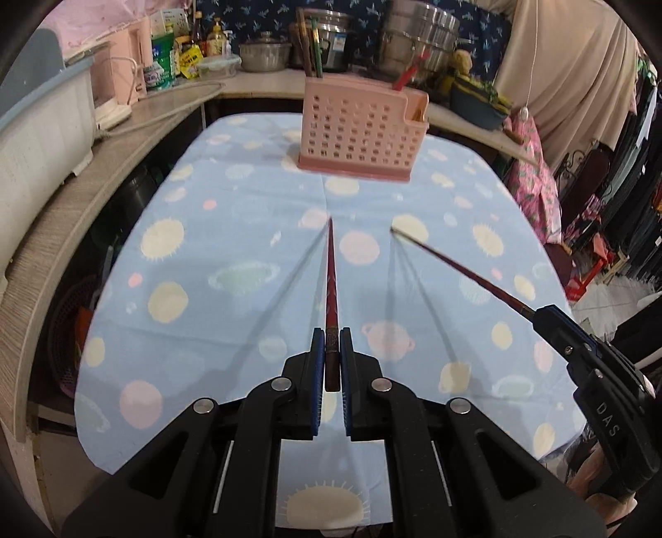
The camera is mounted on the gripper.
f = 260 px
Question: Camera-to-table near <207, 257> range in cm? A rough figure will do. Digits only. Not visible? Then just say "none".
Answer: 26

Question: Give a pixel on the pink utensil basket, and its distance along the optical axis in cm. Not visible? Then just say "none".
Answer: <360, 133>, 32cm

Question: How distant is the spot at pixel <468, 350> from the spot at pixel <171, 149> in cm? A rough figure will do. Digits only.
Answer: 74

